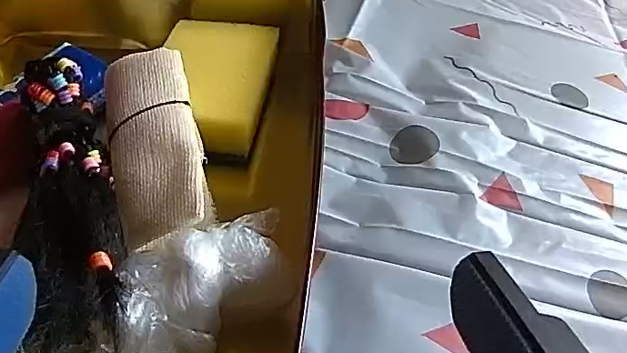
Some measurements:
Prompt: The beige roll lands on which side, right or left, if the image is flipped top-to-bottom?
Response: left

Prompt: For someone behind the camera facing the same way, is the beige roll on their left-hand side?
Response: yes

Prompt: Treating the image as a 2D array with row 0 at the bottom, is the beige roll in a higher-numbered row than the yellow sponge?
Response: no

